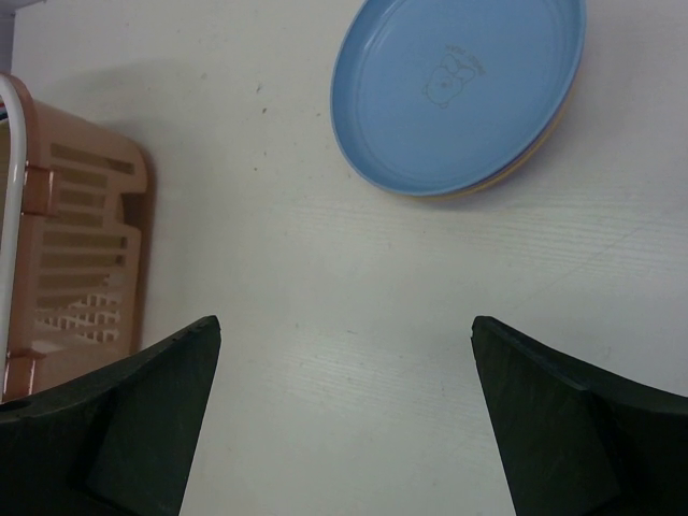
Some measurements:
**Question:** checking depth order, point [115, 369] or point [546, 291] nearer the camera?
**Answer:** point [115, 369]

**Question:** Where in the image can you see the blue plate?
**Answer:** [457, 91]

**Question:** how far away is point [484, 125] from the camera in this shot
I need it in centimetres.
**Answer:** 30.9

